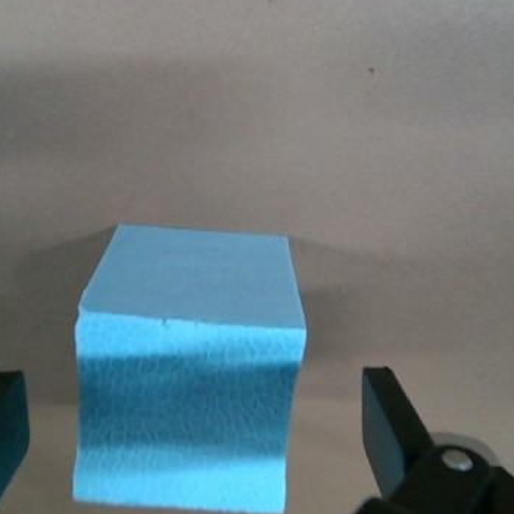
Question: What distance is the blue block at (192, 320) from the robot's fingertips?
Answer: Approximately 1.6 in.

